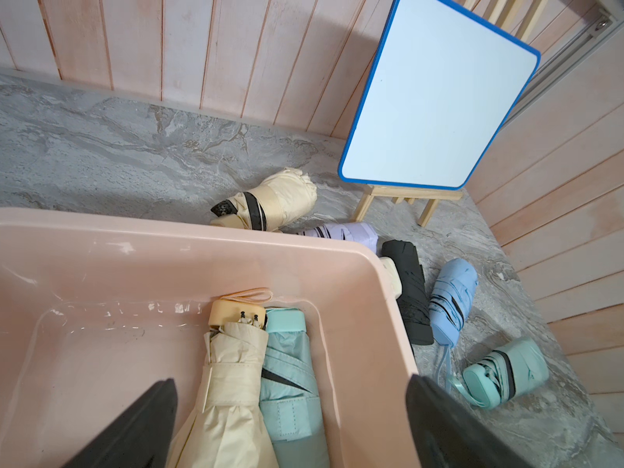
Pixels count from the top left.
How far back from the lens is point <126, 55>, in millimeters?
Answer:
367 mm
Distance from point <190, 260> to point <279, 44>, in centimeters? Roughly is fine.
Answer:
38 cm
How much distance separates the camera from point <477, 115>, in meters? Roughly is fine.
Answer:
0.42 m
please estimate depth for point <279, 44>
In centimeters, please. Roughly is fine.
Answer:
43 cm
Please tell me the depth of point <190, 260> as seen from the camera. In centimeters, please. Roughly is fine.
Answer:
20 cm
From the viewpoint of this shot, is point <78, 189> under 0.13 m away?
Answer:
no
